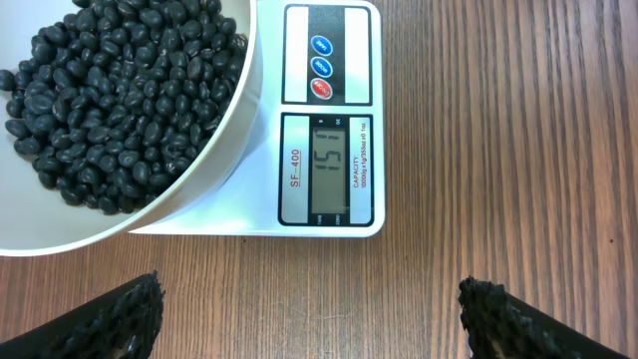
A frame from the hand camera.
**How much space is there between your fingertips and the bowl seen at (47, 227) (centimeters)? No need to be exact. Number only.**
13

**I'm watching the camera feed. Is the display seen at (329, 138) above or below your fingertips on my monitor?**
Above.

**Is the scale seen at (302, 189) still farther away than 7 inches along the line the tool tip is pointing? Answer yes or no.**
No.

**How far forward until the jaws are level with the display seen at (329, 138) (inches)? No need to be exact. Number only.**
5

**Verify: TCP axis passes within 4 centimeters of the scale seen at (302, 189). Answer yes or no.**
Yes.

